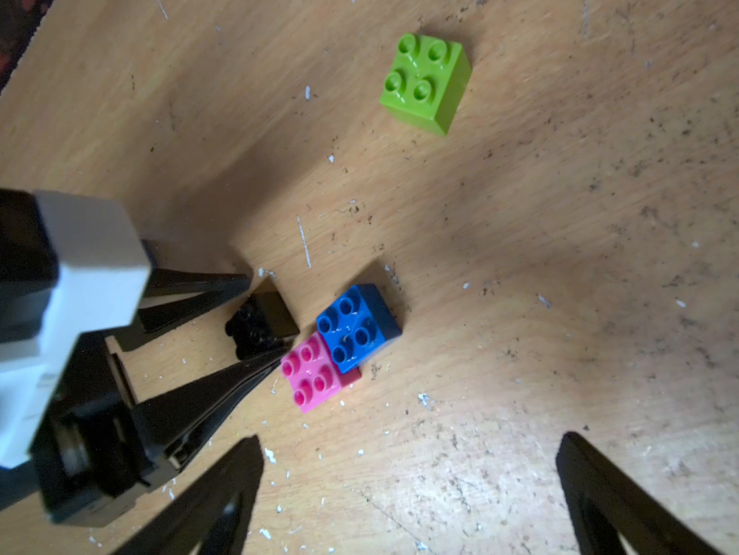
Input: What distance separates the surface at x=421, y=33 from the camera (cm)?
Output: Roughly 16 cm.
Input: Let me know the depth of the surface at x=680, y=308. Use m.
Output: Roughly 0.11 m.
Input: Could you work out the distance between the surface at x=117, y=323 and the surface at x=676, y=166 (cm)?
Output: Roughly 22 cm.
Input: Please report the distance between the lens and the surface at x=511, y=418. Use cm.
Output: Roughly 14 cm.
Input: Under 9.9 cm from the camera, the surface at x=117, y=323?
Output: No.
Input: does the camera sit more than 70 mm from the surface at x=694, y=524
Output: Yes.
